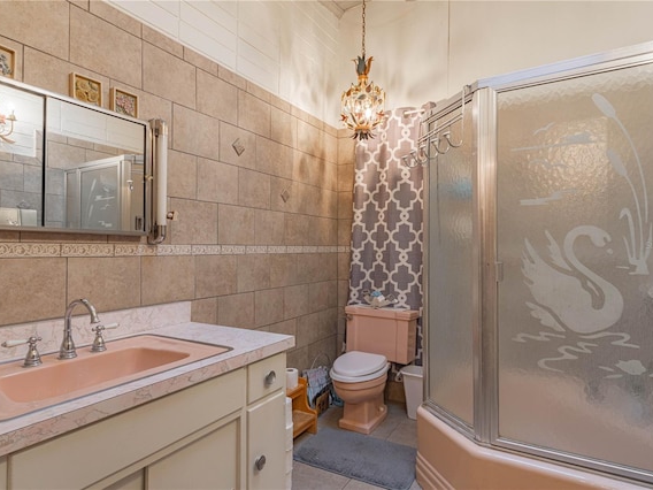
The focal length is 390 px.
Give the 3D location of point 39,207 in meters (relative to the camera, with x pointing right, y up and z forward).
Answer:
(-1.01, 0.13, 1.37)

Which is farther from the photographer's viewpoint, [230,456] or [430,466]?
[430,466]

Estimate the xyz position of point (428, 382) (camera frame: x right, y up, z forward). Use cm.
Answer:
(58, -78, 226)

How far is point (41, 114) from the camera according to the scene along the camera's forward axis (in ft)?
4.53

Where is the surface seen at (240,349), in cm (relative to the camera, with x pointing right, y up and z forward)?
(-31, -37, 141)

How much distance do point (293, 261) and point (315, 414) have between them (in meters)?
1.05

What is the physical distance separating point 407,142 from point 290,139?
938mm

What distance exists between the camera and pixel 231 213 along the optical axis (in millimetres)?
2301

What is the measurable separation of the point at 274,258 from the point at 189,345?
4.00 ft

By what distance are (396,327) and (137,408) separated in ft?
7.24

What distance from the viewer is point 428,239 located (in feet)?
7.61

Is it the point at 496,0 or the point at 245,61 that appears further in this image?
the point at 496,0

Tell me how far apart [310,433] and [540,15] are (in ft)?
10.5

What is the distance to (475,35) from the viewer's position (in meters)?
2.94

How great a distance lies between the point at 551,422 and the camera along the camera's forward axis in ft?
5.70

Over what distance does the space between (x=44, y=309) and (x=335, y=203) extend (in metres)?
2.37

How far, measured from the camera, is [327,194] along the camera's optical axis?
3305 mm

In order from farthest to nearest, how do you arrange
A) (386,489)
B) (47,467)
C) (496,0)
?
(496,0)
(386,489)
(47,467)

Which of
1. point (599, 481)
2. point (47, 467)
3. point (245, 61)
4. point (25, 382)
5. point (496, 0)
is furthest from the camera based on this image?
point (496, 0)

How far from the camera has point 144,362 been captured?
59.1 inches

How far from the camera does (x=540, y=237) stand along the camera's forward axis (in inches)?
70.2

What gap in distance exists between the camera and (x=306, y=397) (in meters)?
2.65

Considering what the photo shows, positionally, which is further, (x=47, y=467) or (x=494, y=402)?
(x=494, y=402)
